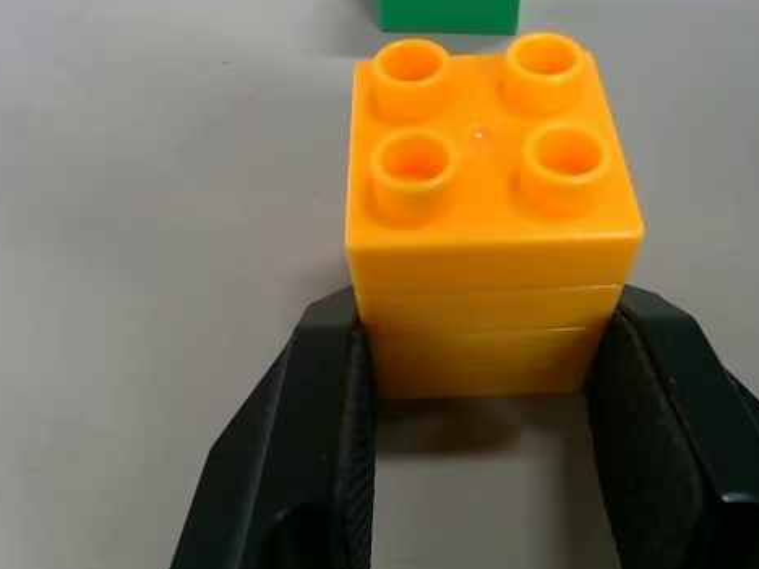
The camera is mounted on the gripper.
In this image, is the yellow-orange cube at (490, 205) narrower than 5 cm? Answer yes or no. yes
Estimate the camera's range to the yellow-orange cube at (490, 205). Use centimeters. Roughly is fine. around 7 cm
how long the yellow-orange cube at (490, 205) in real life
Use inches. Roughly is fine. around 2 in
